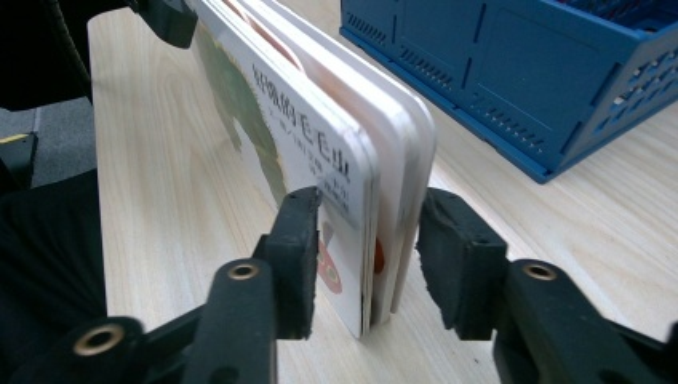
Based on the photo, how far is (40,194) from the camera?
327 mm

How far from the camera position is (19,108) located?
1.183m

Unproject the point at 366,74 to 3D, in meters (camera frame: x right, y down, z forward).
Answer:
(0.008, -0.031, 0.092)

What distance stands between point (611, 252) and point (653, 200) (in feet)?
0.176

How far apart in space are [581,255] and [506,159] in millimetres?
77

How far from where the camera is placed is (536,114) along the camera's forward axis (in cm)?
21.1

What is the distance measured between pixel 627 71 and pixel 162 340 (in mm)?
219

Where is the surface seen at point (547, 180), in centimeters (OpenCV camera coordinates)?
(13.3, -0.7, 22.0)

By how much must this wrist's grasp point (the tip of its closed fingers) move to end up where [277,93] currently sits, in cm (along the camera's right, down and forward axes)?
(-2.9, -3.8, 0.1)

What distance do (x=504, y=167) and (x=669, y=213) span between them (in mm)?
93

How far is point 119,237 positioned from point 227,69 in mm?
125

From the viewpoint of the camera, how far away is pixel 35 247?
0.291 meters

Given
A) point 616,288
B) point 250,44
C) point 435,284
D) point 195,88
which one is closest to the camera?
point 435,284

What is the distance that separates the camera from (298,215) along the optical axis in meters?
0.086

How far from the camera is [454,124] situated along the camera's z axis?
0.863 feet

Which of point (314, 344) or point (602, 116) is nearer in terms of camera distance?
point (314, 344)

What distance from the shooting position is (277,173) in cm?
17.9

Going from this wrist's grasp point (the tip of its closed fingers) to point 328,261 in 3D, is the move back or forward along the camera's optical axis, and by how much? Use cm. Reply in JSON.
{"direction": "forward", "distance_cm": 4.3}

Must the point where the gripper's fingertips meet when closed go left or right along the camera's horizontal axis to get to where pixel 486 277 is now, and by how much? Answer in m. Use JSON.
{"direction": "right", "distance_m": 0.023}

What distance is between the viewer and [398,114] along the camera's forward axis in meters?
0.081

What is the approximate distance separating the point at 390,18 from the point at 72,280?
0.335 meters

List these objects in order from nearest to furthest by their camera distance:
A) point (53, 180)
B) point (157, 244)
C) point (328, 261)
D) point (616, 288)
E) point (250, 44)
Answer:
point (250, 44) → point (328, 261) → point (616, 288) → point (157, 244) → point (53, 180)

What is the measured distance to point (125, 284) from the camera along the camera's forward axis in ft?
0.635

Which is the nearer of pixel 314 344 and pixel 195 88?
pixel 314 344

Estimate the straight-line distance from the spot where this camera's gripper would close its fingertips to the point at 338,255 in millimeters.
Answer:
28

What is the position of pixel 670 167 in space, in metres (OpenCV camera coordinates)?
(0.217, -0.016, 0.226)

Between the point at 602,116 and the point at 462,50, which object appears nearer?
the point at 602,116
